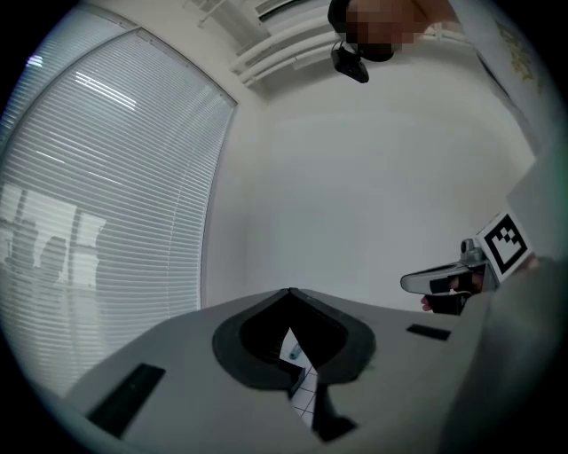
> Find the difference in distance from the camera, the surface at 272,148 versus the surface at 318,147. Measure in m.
0.197
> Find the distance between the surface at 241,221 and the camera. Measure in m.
0.856
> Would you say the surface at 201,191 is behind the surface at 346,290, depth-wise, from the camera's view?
Yes.
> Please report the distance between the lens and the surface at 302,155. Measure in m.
0.802
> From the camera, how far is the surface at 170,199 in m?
0.503
